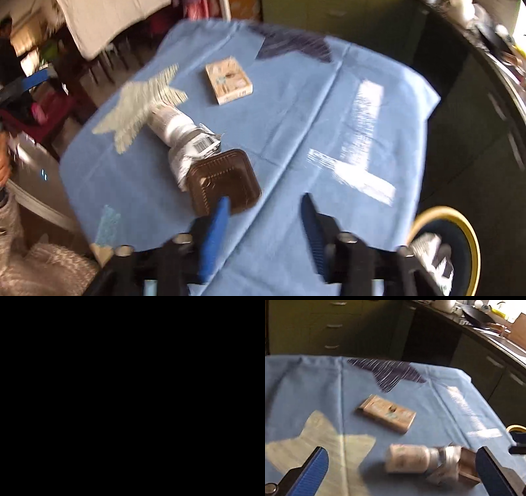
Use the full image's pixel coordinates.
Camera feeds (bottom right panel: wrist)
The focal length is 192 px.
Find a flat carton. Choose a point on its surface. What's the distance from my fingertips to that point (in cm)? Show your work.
Where the fingertips would meet: at (400, 447), depth ≈ 13.1 cm
Flat carton: at (386, 413), depth ≈ 40.3 cm
Ahead = object depth − fingertip depth = 40.3 − 13.1 = 27.2 cm
Right of the fingertips ≈ -3.1 cm
Down from the fingertips ≈ -0.2 cm
Total distance = √(ahead² + right² + down²) = √(27.2² + (-3.1)² + (-0.2)²) = 27.4 cm
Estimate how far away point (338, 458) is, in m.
0.30
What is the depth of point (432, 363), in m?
1.47
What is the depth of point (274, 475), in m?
0.23
